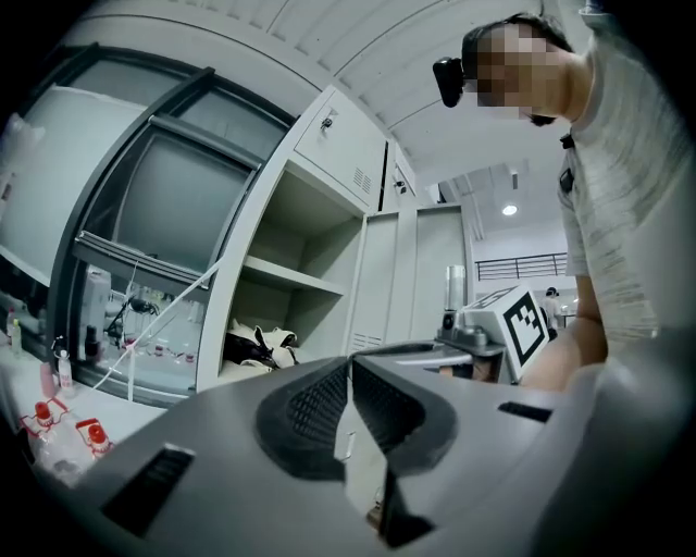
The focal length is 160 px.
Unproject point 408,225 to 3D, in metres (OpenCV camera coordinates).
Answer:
(0.136, -0.120, 0.350)

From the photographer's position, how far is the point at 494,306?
11.4 centimetres

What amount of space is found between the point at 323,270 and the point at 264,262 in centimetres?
24.3

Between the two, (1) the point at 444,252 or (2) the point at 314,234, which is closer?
(1) the point at 444,252

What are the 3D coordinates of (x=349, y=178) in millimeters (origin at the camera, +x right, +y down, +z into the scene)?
(4, -260, 388)

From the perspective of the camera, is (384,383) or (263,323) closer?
(384,383)

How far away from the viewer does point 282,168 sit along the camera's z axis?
0.26 meters

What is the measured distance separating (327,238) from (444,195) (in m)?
4.31

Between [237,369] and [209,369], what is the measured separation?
70 millimetres

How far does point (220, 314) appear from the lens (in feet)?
0.63

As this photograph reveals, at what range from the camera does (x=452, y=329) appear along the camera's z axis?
0.16 metres

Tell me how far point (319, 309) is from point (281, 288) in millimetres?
226

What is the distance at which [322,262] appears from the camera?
0.54 m

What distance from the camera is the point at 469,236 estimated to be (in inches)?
10.90

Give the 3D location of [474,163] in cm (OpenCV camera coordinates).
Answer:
(114.2, -104.3, 108.0)

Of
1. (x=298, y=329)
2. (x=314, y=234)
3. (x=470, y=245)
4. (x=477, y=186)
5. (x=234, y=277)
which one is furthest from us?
(x=477, y=186)

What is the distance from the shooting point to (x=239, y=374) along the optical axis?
221 millimetres

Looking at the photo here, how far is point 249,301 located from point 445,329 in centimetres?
60.9

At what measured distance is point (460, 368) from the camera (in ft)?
0.36

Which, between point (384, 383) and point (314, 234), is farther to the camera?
point (314, 234)

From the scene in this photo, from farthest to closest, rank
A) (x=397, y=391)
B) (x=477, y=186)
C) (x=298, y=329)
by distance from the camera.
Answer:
(x=477, y=186) > (x=298, y=329) > (x=397, y=391)

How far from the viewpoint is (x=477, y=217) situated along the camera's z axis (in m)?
3.94

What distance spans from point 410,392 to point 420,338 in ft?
0.82
